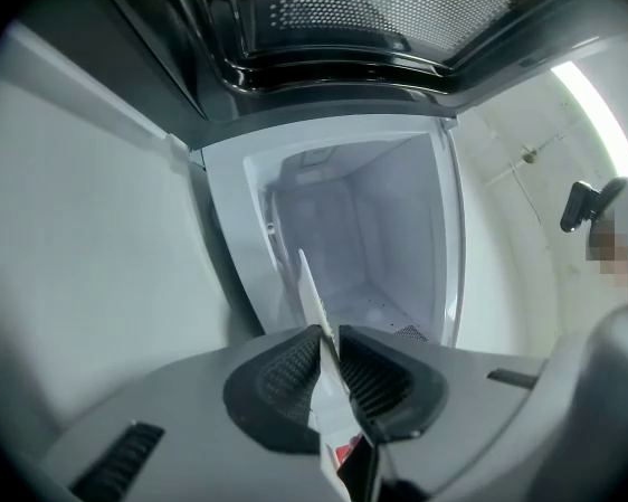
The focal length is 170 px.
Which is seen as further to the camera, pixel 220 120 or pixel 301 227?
pixel 301 227

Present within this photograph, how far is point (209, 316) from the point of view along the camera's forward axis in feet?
0.351

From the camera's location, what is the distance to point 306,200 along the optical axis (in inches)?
15.31

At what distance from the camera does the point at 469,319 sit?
90.5cm

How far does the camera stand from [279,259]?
0.167 metres

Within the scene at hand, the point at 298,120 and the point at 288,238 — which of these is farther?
the point at 288,238

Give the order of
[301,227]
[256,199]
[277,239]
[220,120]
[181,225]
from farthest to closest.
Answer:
[301,227] > [277,239] > [256,199] > [181,225] > [220,120]

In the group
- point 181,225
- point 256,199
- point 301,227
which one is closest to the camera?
point 181,225

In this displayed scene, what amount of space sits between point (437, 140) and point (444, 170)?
0.107 ft

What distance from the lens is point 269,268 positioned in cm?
13.7

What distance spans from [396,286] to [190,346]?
336mm

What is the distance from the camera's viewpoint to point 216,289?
0.126 meters

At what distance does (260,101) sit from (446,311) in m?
0.280

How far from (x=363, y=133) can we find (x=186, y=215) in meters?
0.158

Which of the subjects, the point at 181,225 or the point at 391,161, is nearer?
the point at 181,225

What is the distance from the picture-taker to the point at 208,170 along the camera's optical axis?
0.365 feet

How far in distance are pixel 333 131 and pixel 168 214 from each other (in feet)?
0.439

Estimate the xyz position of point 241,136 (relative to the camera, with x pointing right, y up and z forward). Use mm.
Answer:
(-56, 86, 108)

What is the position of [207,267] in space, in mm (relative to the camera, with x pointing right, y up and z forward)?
(-84, -14, 121)

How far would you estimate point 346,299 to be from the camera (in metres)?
0.391

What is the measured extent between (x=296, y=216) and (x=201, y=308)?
12.67 inches

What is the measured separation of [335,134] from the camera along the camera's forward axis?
12.1cm

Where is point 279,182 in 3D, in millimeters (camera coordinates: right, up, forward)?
(-64, 127, 298)
